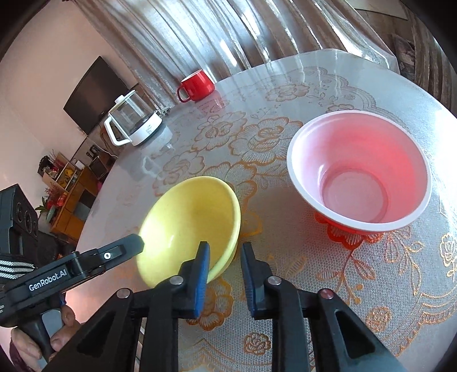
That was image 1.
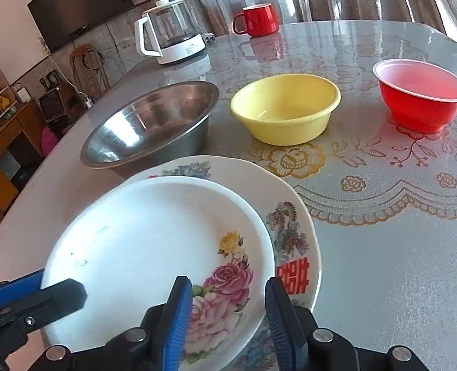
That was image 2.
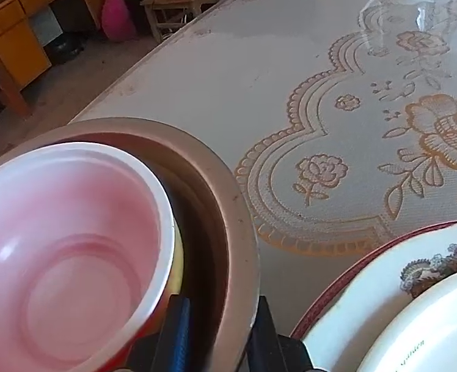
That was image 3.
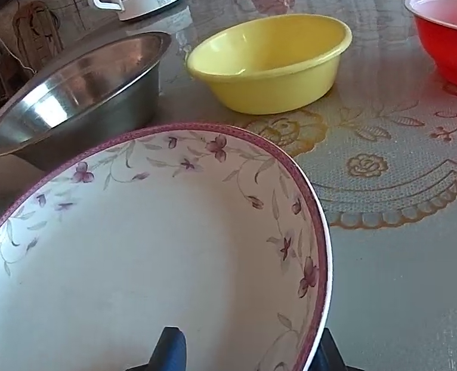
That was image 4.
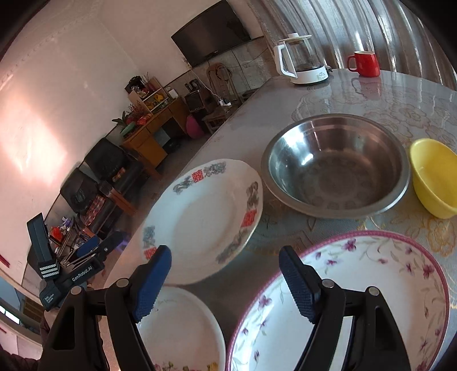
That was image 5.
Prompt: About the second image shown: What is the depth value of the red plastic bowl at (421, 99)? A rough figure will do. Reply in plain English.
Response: Somewhere near 20cm.

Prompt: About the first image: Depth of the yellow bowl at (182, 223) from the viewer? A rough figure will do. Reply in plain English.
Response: The depth is 19cm.

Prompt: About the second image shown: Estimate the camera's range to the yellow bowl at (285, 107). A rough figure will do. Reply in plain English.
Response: About 32cm.

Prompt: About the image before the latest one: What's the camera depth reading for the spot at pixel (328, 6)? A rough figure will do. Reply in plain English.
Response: Maybe 42cm.

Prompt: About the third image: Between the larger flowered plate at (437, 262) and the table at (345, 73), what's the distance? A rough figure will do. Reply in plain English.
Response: Straight line: 22cm.

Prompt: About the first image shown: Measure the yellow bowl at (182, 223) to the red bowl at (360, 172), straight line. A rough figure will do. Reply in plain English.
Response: That's roughly 20cm.

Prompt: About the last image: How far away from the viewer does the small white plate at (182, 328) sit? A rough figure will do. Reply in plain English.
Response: About 16cm.

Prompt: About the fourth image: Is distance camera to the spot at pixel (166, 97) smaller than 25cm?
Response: nope

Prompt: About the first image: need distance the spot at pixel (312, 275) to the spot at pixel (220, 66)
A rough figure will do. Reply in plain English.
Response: 173cm

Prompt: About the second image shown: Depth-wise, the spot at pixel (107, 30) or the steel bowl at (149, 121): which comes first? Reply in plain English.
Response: The steel bowl at (149, 121) is closest.

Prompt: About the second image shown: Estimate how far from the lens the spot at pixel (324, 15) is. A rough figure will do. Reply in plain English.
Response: Depth: 148cm.

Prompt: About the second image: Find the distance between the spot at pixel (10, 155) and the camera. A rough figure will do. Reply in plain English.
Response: Somewhere near 240cm.

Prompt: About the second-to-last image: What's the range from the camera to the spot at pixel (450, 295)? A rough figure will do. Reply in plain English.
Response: It's roughly 12cm from the lens.

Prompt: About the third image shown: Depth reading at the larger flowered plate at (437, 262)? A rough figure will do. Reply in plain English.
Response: 14cm, roughly.

